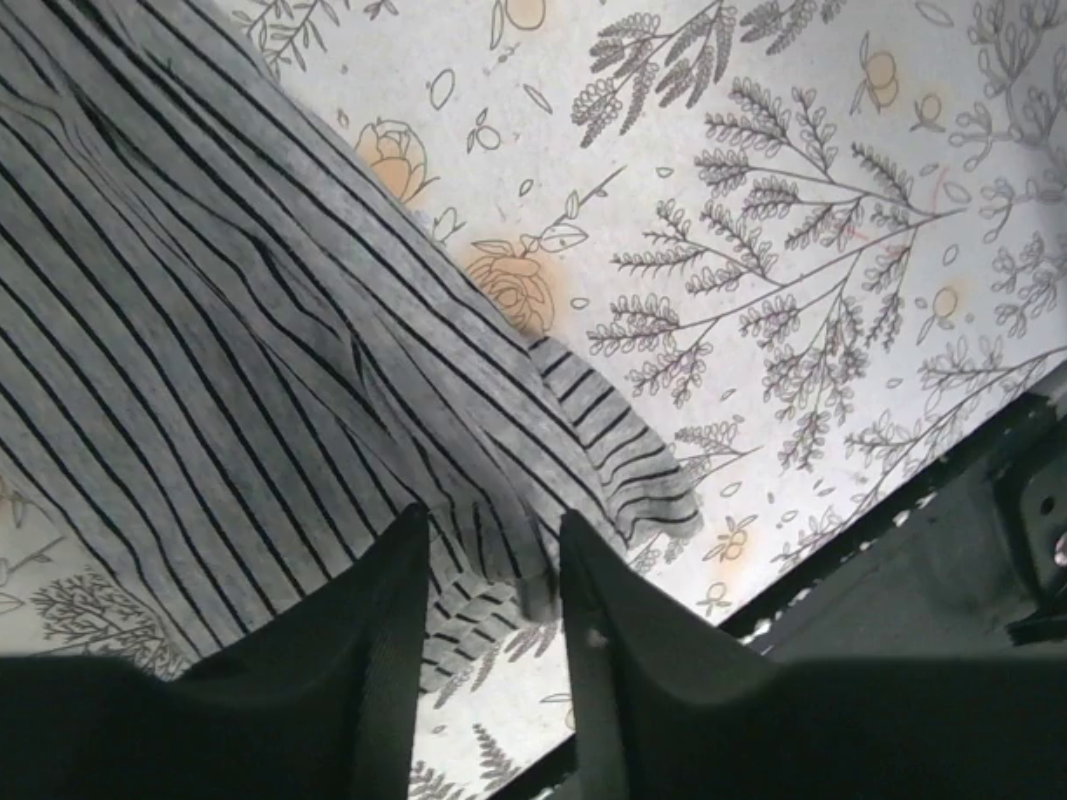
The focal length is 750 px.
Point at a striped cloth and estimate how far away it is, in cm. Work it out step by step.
Position in the image: (110, 244)
Edge pixels: (14, 480), (344, 147)
Span in pixels = √((344 − 14)² + (480 − 147)²) = 469 px
Real span ≈ 9.3 cm
Distance = focal length × real span / span in pixels = 750 × 9.3 / 469 = 14.9 cm
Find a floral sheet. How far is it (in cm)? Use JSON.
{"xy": [825, 204], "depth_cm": 19.7}
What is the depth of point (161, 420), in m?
0.15
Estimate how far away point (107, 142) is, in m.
0.14
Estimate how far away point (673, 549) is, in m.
0.21
